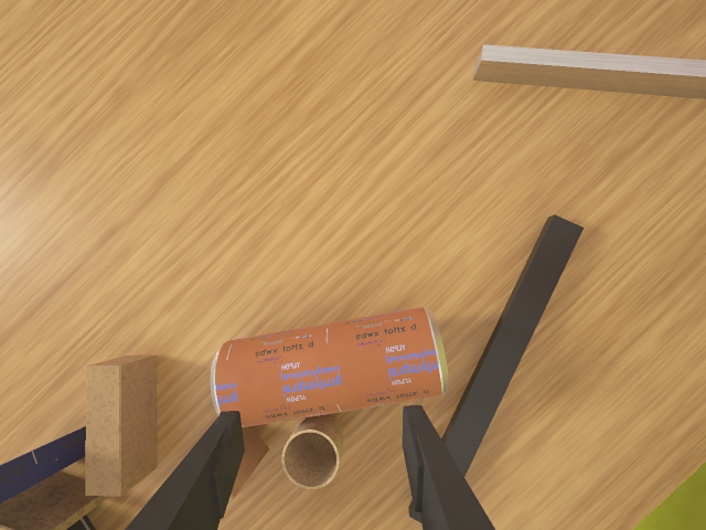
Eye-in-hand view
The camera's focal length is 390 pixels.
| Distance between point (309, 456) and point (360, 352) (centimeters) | 9.5 |
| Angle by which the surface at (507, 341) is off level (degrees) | 0 |
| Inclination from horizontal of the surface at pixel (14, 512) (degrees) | 90 |
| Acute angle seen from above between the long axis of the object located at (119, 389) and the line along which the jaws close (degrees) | 90 |
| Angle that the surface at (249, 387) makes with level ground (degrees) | 2 |
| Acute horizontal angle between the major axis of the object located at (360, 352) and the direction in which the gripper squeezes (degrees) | 9 |
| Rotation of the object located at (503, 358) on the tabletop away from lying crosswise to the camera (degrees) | 64 |
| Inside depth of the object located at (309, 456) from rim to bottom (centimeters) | 3.8 |
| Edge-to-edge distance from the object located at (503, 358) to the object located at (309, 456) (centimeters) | 5.6 |
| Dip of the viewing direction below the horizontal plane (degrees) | 84 |
